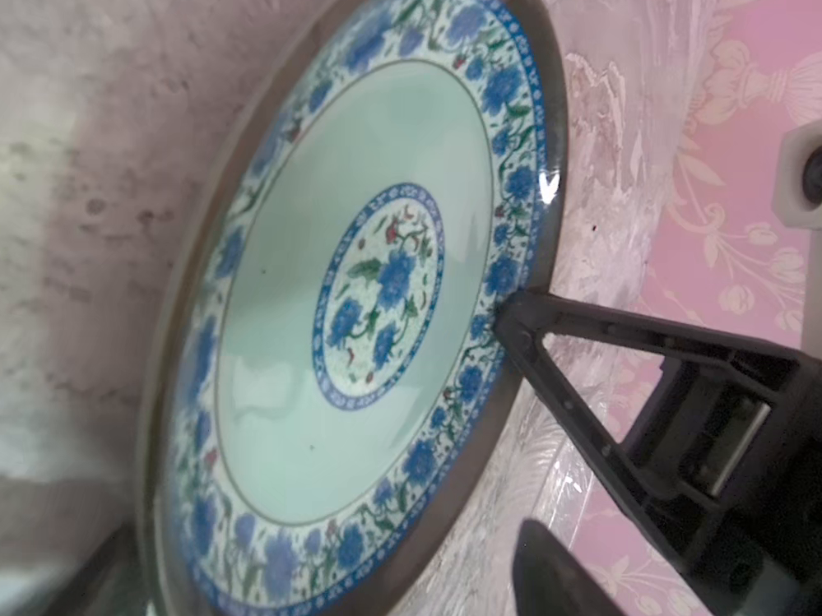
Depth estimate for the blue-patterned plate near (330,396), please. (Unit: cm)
12.9 cm
